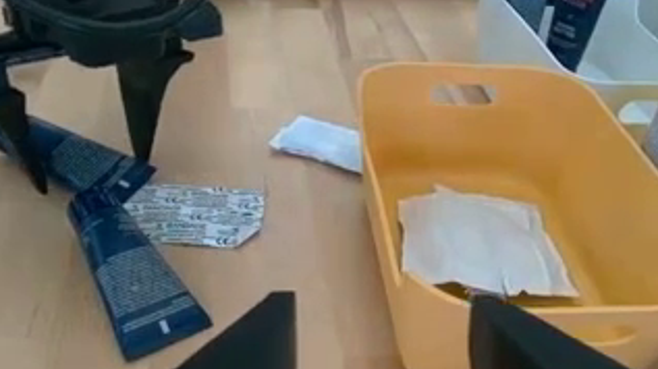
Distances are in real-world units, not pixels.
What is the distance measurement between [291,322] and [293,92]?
0.450 m

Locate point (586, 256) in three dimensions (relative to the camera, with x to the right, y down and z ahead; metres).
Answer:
(0.147, 0.041, 0.383)

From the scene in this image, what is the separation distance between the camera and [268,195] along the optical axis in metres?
0.427

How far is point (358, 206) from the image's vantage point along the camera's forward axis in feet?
1.395

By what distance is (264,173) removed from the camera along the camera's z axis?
44.6cm

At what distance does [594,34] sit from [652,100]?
0.523ft

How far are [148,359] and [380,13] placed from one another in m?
0.459

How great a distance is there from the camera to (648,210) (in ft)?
1.090

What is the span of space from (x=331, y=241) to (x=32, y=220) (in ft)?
0.570

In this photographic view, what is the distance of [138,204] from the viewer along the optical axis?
40.6 cm

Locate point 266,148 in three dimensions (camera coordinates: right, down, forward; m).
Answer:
(-0.043, -0.025, 0.468)

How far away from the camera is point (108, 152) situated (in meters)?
0.425

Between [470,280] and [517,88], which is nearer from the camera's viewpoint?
[470,280]

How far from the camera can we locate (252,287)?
1.190 ft

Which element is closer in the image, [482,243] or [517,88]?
[482,243]

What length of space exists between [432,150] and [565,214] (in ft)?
0.306

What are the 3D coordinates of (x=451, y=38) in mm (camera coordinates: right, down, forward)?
(115, -137, 638)

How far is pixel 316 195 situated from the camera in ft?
1.416

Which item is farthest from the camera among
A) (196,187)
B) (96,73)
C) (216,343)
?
(96,73)

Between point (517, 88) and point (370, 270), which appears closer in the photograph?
point (370, 270)

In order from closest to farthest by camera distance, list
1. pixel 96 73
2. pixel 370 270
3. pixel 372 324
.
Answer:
pixel 372 324 → pixel 370 270 → pixel 96 73

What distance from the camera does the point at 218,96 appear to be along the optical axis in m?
0.520

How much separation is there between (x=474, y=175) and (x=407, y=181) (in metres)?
0.046
